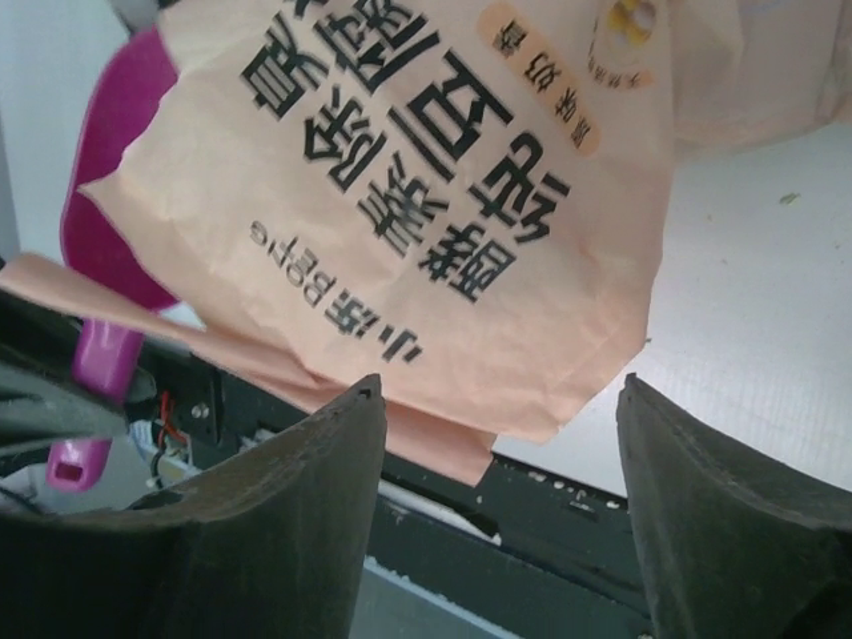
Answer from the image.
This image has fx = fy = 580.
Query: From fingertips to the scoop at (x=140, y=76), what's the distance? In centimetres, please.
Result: 19
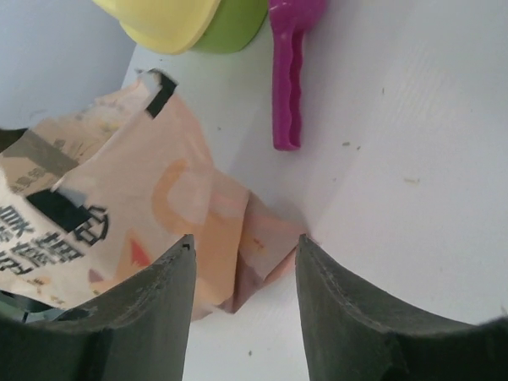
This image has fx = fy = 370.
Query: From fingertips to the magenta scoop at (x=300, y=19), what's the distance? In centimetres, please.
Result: 27
